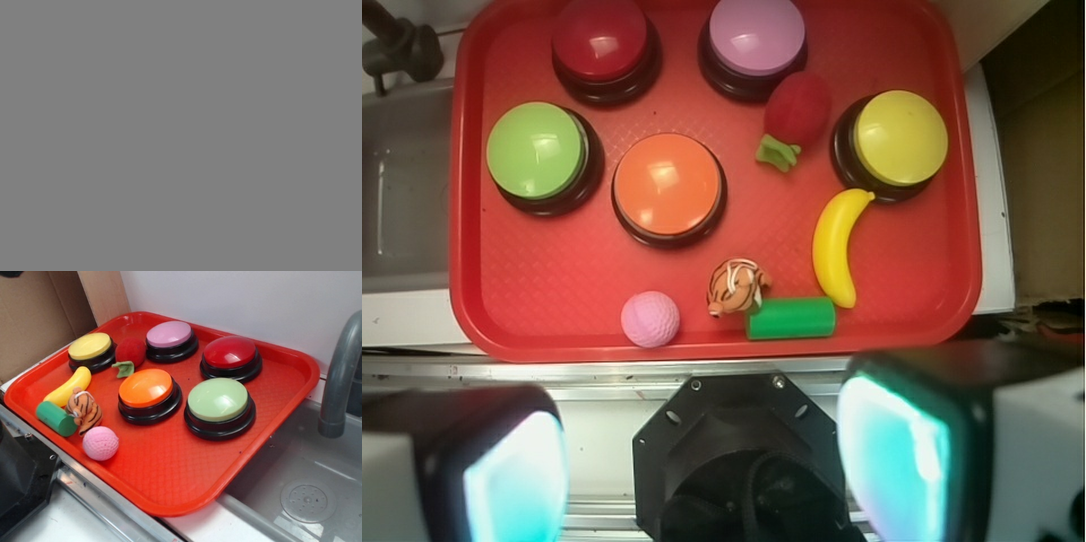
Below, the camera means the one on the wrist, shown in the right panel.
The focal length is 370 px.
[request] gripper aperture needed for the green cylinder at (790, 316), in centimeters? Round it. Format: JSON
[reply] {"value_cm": 3}
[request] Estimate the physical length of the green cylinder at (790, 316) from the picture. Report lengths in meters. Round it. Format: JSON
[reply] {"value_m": 0.06}
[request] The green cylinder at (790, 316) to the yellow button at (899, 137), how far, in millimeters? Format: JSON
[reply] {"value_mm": 148}
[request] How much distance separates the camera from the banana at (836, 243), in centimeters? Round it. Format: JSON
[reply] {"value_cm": 27}
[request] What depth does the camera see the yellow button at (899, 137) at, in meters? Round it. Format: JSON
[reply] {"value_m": 0.26}
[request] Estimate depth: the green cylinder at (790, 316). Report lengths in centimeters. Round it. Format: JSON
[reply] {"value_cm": 27}
